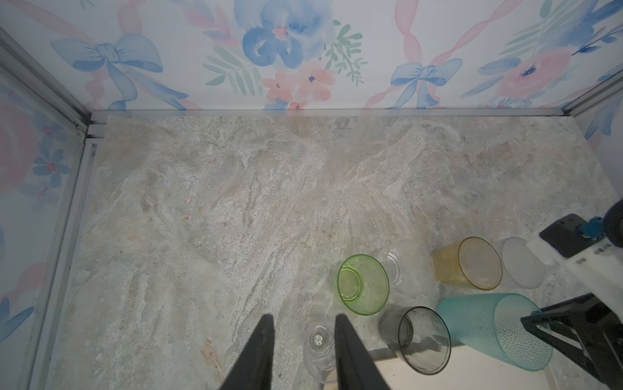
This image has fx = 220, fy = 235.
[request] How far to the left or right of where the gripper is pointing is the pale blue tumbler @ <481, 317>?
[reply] It comes to 22.9 centimetres to the right.
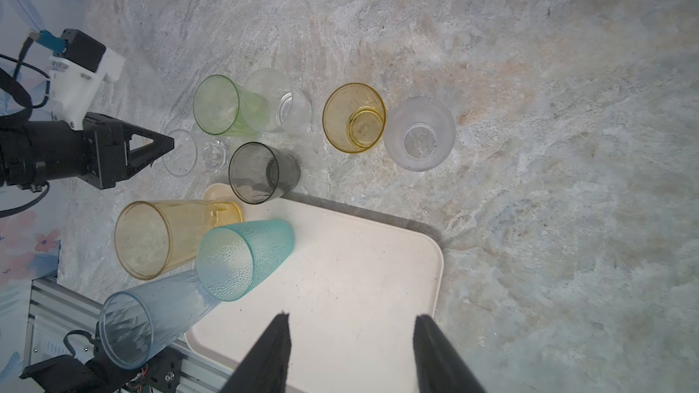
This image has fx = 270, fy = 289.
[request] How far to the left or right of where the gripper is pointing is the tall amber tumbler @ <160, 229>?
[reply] It comes to 22.2 centimetres to the left.
